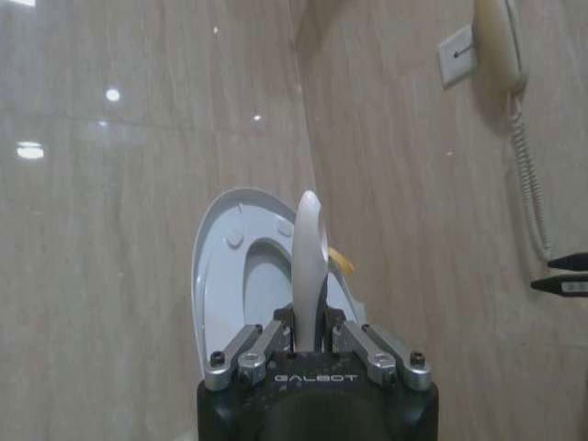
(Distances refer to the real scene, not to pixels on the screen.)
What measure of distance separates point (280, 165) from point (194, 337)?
540 millimetres

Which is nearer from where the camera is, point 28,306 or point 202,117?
point 28,306

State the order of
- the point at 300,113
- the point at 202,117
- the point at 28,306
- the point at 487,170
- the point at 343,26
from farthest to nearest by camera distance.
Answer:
the point at 300,113 → the point at 343,26 → the point at 202,117 → the point at 487,170 → the point at 28,306

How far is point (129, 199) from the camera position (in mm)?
761

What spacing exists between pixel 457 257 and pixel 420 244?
106mm

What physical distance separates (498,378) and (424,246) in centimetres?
30.8

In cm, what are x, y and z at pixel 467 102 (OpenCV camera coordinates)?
(44.9, -23.7, 76.9)

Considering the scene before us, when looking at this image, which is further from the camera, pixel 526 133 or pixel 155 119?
pixel 155 119

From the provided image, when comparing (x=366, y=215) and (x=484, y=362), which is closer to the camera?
(x=484, y=362)

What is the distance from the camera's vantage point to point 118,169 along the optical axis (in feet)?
2.474

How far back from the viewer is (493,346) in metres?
0.756

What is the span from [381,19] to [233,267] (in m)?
0.762

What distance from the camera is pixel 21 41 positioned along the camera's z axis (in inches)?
26.21

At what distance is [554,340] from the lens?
0.663 m

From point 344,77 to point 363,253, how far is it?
1.562ft

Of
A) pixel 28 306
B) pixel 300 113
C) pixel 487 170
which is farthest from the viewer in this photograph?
pixel 300 113

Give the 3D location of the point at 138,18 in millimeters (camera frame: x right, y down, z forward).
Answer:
(-440, -435, 843)

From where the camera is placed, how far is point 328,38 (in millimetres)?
1115

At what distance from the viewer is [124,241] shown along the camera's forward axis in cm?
73.8

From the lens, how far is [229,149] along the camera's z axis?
3.193 ft

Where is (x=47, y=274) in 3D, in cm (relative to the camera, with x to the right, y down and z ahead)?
(-52.3, 8.0, 63.4)

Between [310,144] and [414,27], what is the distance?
19.27 inches

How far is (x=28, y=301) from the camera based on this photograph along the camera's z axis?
1.995 ft
